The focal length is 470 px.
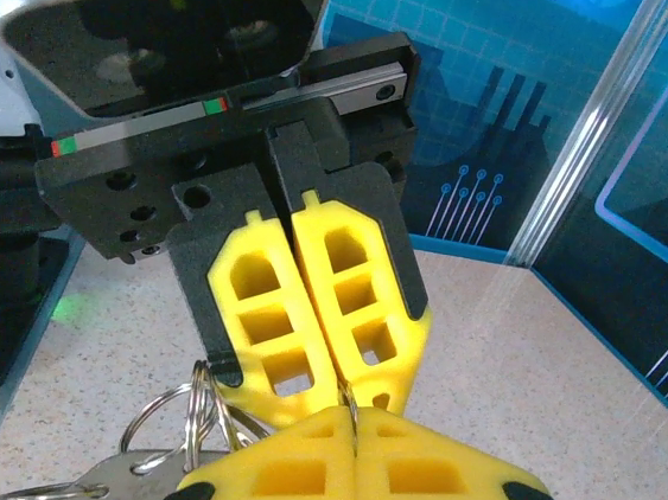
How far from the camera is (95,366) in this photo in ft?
1.228

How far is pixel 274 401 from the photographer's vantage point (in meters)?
0.105

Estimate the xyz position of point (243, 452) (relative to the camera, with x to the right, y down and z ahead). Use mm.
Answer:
(-14, 32, 73)

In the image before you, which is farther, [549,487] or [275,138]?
[549,487]

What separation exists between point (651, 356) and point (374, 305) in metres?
0.710

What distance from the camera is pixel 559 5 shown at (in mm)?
689

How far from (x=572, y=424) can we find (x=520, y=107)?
51.0cm

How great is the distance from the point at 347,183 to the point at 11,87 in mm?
325

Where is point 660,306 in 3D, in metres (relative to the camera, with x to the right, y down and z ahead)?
(0.469, 0.081, 0.645)

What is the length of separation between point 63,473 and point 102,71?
0.997ft

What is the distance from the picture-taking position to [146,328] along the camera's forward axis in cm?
42.8

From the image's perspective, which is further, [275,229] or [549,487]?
[549,487]

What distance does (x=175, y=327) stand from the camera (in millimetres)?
441

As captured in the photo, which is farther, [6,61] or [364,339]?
[6,61]

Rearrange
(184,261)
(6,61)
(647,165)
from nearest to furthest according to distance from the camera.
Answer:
1. (184,261)
2. (6,61)
3. (647,165)

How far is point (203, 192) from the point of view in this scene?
0.115 meters

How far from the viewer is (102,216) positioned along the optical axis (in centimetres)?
11.8

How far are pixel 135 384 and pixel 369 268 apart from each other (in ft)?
1.067

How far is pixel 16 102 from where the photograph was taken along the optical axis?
0.329 metres

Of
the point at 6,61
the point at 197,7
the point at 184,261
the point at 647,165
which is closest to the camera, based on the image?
the point at 197,7

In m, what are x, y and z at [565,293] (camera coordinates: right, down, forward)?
(0.413, 0.077, 0.810)

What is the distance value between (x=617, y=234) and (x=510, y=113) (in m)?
0.262

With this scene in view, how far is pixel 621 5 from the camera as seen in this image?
705 mm
